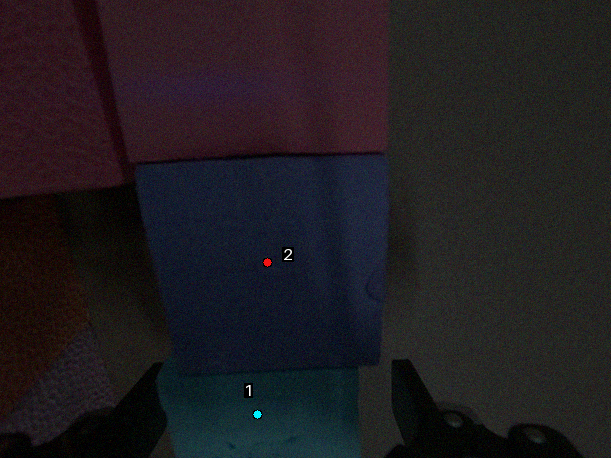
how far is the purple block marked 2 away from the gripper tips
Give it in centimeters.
8.7

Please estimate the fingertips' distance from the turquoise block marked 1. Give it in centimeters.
5.6

